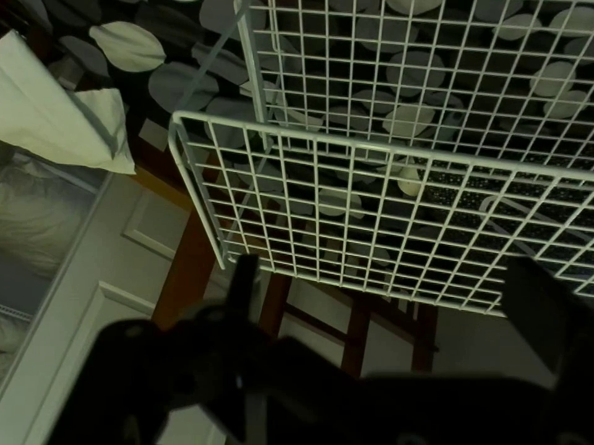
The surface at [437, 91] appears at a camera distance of 58 cm.
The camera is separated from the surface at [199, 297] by 94 cm.
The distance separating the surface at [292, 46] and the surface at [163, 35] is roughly 23 cm.
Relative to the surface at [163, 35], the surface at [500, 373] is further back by 68 cm.
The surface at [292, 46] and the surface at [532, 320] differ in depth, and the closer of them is the surface at [532, 320].
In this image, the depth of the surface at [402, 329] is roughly 144 cm.
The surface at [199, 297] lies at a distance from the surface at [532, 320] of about 85 cm.
